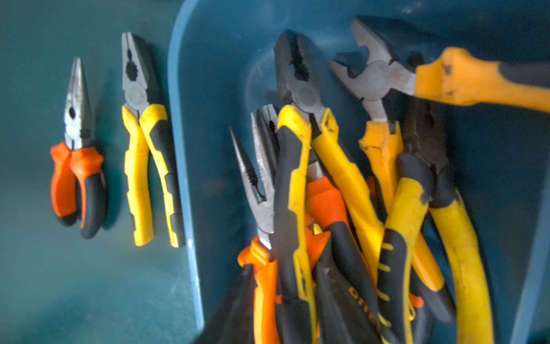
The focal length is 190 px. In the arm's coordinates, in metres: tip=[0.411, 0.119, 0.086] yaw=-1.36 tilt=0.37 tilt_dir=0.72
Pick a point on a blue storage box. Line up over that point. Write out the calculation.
Blue storage box: pixel (222, 82)
Spot straight below the gripper: (290, 279)
Error right in the image ≈ -0.048 m
Error up in the image ≈ 0.095 m
Image right, in the arm's axes = (cos(yaw), sin(yaw)) = (cos(-1.36), sin(-1.36)) = (0.209, -0.978)
Image up, in the arm's axes = (-sin(yaw), cos(yaw)) = (0.978, 0.209)
Move = error right * image right + error up * image up = -0.048 * (0.209, -0.978) + 0.095 * (0.978, 0.209) = (0.083, 0.067) m
Goal = tip + move = (0.411, 0.119) + (0.083, 0.067) = (0.494, 0.186) m
Length of the move = sqrt(0.083^2 + 0.067^2) = 0.107 m
Already lined up (within 0.02 m)? 0.107 >= 0.02, so no
